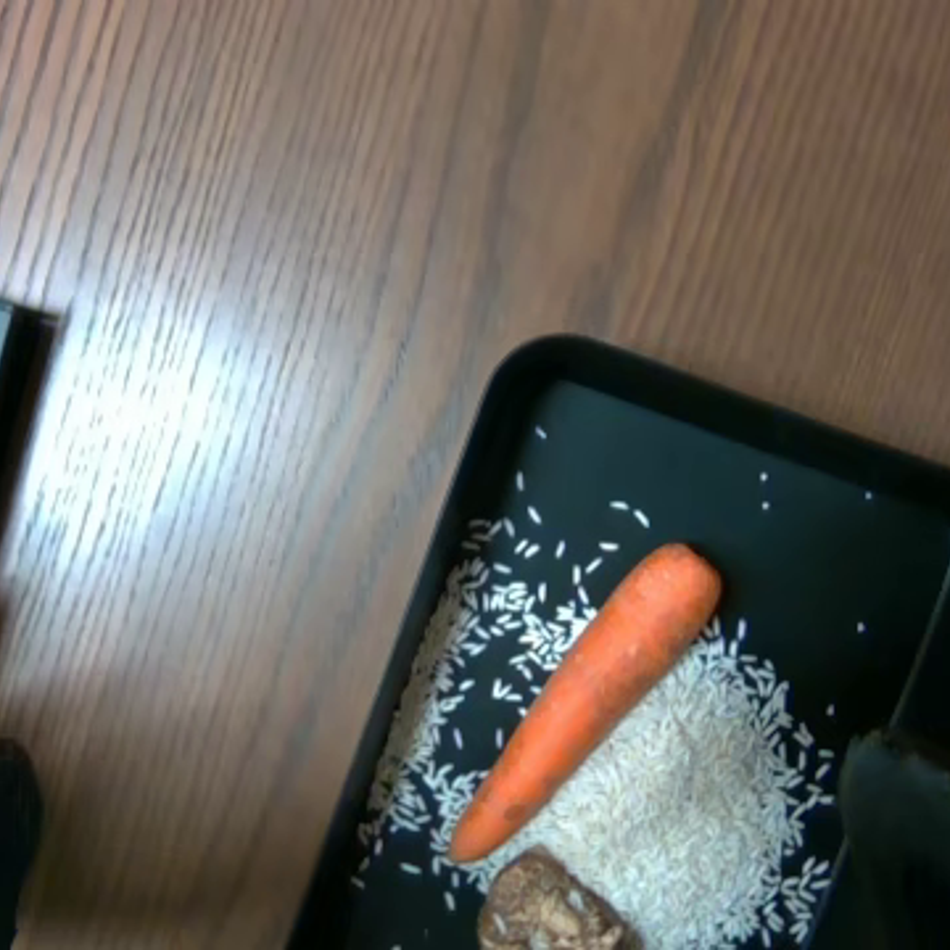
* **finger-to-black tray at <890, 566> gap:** 258 millimeters
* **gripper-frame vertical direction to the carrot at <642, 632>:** down
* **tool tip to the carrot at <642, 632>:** 194 millimeters
